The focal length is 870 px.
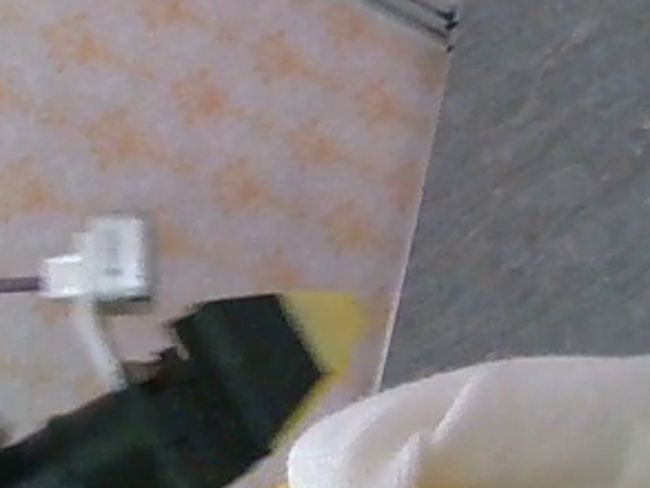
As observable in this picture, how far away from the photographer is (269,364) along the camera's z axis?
32.9cm

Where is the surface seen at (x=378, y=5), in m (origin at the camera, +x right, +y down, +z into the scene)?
(0.058, -0.258, 0.924)

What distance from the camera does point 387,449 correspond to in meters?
0.083

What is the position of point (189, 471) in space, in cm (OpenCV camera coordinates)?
(-4.9, 8.2, 32.4)

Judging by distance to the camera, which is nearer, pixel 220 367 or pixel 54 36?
pixel 220 367

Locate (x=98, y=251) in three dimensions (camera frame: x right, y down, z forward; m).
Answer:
(-0.098, 0.003, 0.384)

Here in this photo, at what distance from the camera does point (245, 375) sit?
0.328 m

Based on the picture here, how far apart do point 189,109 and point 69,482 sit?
0.543 m

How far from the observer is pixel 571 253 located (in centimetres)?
61.8

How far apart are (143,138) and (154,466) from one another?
520 millimetres

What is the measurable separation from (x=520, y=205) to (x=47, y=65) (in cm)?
42.8

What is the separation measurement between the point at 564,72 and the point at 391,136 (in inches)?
10.58

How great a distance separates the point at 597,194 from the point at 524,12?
0.241 metres

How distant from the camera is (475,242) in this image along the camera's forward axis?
72.9cm

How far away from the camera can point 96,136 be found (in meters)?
0.784

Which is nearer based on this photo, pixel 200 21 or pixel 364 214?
pixel 200 21

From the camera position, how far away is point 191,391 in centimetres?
33.1

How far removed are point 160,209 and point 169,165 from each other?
4.3cm

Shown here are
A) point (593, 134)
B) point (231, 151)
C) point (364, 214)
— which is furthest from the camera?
point (364, 214)

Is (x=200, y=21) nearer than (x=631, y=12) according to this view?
No

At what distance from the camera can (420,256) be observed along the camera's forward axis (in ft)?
2.628

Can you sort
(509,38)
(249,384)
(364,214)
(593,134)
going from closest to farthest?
1. (249,384)
2. (593,134)
3. (509,38)
4. (364,214)

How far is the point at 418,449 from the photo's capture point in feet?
0.273
